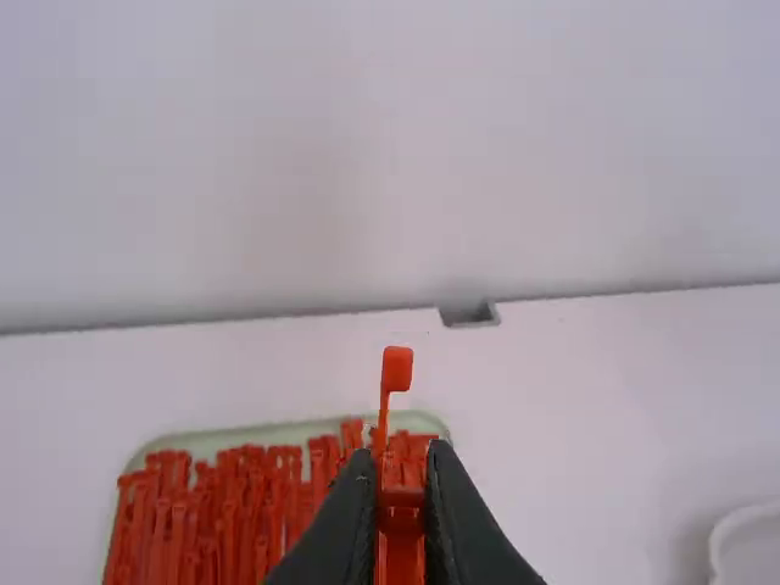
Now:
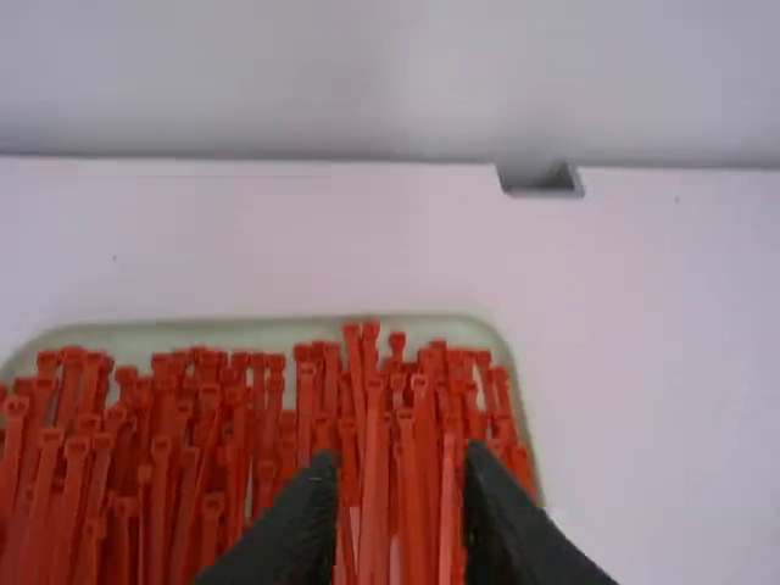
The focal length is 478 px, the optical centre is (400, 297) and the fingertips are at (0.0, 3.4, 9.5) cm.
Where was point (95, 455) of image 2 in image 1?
[188, 514]
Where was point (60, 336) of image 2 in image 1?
[157, 443]
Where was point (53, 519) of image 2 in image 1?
[166, 555]
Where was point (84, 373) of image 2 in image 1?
[175, 465]
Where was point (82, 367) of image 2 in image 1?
[173, 462]
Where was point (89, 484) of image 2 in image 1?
[186, 532]
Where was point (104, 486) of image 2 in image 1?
[195, 533]
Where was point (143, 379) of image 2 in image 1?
[212, 467]
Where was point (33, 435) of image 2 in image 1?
[150, 505]
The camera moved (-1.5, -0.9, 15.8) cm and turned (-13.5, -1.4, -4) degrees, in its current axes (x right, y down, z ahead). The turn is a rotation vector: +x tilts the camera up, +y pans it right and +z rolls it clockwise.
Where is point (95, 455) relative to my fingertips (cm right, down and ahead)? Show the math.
Same point in image 1: (188, 514)
Lens distortion: small
With the camera's turn undone = (188, 514) rotated by (13.5, 1.4, 4) degrees = (206, 375)
Disparity in x = 206 - 95 = 111 px
Pixels from centre = 206 - 400 = -194 px
Depth = (focal length × move right - pixels from centre × move ahead) / disparity = (478 × (-1.5) - (-194) × 15.8) / 111 = (-717 - (-3065.2)) / 111 = 2348.2 / 111 = 21.2 cm
Right of the camera ≈ -13.7 cm
Down from the camera ≈ 7.1 cm
Offset = (right, down, depth) - fingertips = (-13.7, 7.1, 21.2) - (0.0, 3.4, 9.5) = (-13.7, 3.7, 11.7) cm
Is that point where the fingertips would close? no
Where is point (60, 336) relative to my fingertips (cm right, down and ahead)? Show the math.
Same point in image 1: (157, 443)
Lens distortion: small
With the camera's turn undone = (157, 443) rotated by (13.5, 1.4, 4) degrees = (175, 309)
Disparity in x = 175 - 60 = 115 px
Pixels from centre = 175 - 400 = -225 px
Depth = (focal length × move right - pixels from centre × move ahead) / disparity = (478 × (-1.5) - (-225) × 15.8) / 115 = (-717 - (-3555)) / 115 = 2838 / 115 = 24.7 cm
Right of the camera ≈ -17.8 cm
Down from the camera ≈ 2.1 cm
Offset = (right, down, depth) - fingertips = (-17.8, 2.1, 24.7) - (0.0, 3.4, 9.5) = (-17.8, -1.3, 15.2) cm
Is that point where the fingertips would close? no
